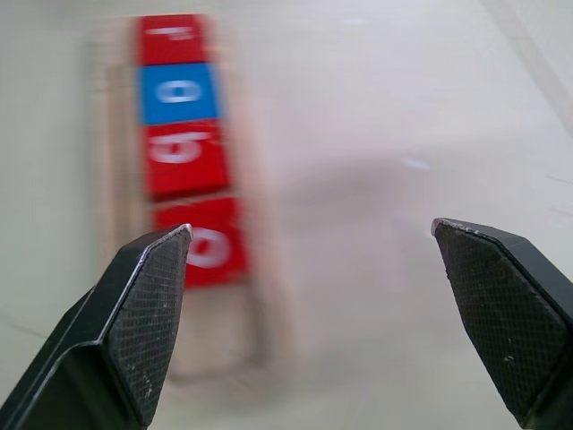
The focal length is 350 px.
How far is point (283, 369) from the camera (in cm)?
12.2
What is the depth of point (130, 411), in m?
0.063
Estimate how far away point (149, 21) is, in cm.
16.9
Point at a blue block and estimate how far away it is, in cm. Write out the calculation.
Position in the image: (175, 91)
Endpoints: (140, 96), (212, 88)
Span in pixels = sqrt((212 - 140)**2 + (96 - 88)**2) = 72 px
Real span ~ 3.1 cm
Depth = focal length * real span / span in pixels = 350 * 3.1 / 72 = 15.1 cm
